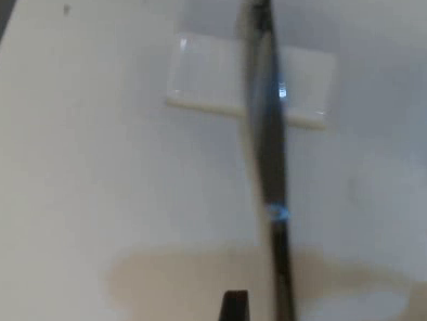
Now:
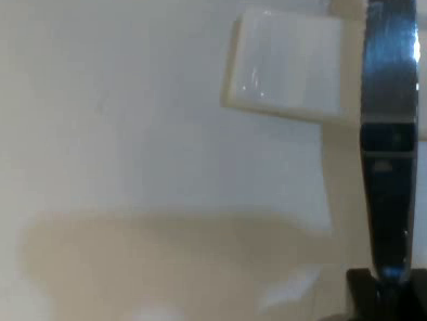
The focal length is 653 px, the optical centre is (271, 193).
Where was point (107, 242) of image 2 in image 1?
[80, 204]
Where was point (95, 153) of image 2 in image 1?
[72, 140]
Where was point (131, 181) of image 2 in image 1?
[97, 160]
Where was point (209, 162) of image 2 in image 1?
[152, 145]
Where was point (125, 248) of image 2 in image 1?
[92, 208]
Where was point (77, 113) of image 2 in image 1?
[60, 112]
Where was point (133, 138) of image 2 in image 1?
[99, 129]
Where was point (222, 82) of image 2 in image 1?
[161, 88]
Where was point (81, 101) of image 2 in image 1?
[63, 103]
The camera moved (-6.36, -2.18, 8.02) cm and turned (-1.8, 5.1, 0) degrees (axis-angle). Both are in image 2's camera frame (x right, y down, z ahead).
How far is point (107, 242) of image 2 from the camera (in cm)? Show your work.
Match in image 1: (80, 204)
Lens distortion: small
Corrected for the turn = (80, 204) rotated by (1.8, -5.1, 0) degrees = (15, 183)
Shift in x = 15 − 107 = -92 px
Pixels from centre = 15 − 271 = -256 px
Depth = (focal length × move right − pixels from centre × move ahead) ÷ shift = (653 × (-6.36) − (-256) × 8.02) ÷ (-92) = (-4153.08 − (-2053.12)) ÷ (-92) = -2099.96 ÷ (-92) = 22.8 cm
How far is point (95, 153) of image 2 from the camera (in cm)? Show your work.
Match in image 1: (72, 140)
Lens distortion: small
Corrected for the turn = (72, 140) rotated by (1.8, -5.1, 0) degrees = (6, 117)
Shift in x = 6 − 95 = -89 px
Pixels from centre = 6 − 271 = -265 px
Depth = (focal length × move right − pixels from centre × move ahead) ÷ shift = (653 × (-6.36) − (-265) × 8.02) ÷ (-89) = (-4153.08 − (-2125.3)) ÷ (-89) = -2027.78 ÷ (-89) = 22.8 cm
